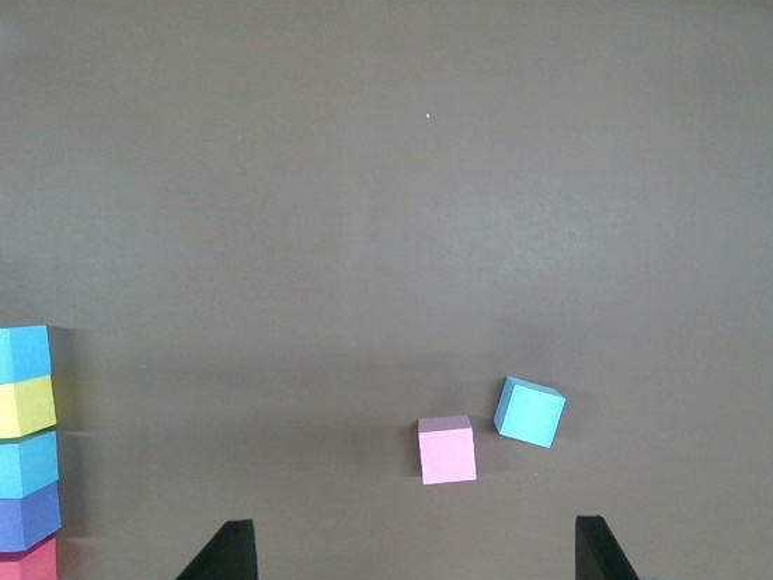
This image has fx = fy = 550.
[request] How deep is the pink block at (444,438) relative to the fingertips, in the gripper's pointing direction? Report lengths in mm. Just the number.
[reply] 431
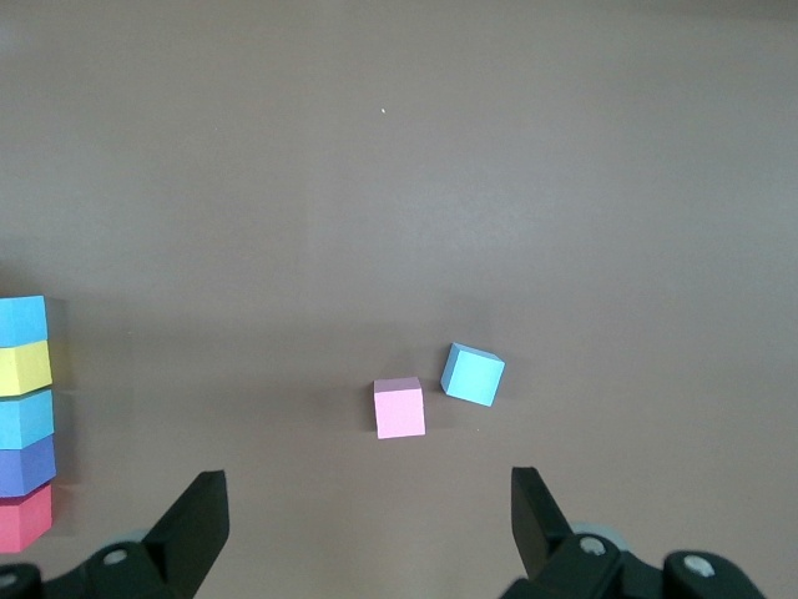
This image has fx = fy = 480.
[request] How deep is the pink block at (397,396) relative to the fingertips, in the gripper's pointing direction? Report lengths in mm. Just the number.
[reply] 432
